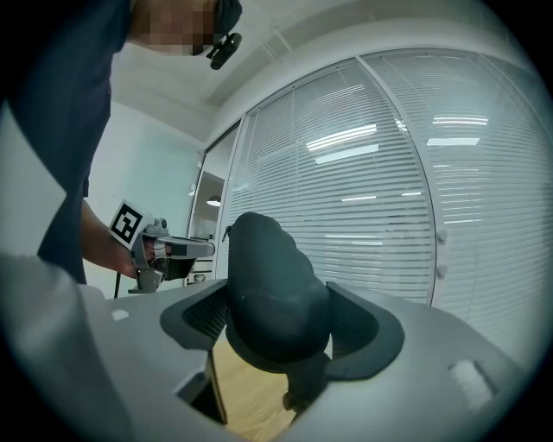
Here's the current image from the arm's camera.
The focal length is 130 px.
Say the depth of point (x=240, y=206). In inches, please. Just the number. 33
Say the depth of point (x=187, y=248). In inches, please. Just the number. 8
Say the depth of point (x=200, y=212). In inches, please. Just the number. 79
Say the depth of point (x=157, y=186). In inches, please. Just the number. 50
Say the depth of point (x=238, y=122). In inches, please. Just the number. 47
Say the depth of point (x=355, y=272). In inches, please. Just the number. 15
